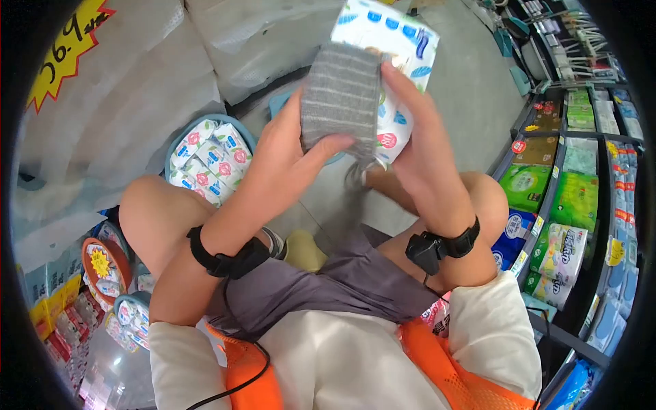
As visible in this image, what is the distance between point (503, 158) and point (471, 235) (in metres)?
1.171

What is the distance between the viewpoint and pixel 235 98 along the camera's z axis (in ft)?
1.600

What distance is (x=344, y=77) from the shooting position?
0.539ft

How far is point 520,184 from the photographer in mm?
734

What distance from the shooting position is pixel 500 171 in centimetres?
90.2

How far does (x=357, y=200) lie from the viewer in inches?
30.19

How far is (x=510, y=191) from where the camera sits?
2.462ft

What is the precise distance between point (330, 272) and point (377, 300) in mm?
136

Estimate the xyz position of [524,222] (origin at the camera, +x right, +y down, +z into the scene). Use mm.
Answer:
(804, 77, 590)

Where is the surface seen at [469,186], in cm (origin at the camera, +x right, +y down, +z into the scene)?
(23.2, -3.0, 29.7)

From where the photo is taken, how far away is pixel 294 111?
18.1 centimetres

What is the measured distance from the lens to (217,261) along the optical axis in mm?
205

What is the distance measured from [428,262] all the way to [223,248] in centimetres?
24.4

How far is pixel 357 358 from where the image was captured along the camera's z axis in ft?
0.628

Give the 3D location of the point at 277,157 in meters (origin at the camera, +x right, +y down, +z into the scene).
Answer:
(-0.049, -0.043, 0.187)

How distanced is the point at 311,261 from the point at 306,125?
46.7 cm
